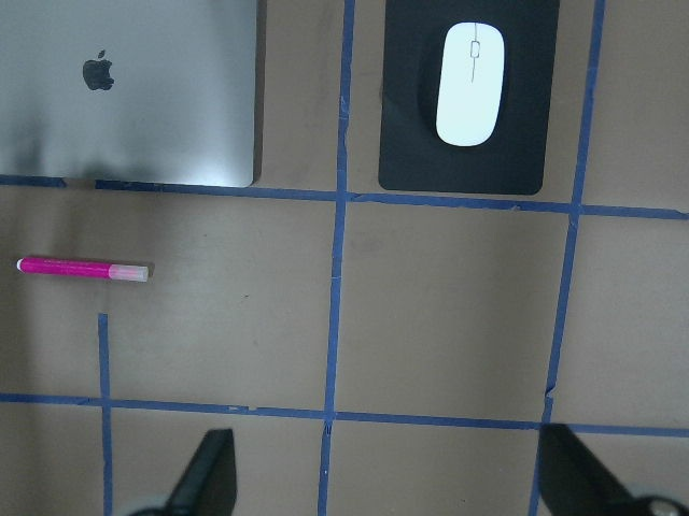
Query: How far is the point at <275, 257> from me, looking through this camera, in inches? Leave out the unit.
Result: 20.6
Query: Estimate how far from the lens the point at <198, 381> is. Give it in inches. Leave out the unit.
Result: 21.6
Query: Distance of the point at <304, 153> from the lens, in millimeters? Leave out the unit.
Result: 503
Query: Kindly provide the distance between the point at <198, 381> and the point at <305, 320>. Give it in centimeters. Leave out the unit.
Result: 13.6
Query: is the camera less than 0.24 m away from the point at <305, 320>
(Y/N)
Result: N
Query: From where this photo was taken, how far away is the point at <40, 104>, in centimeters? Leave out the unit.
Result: 48.9
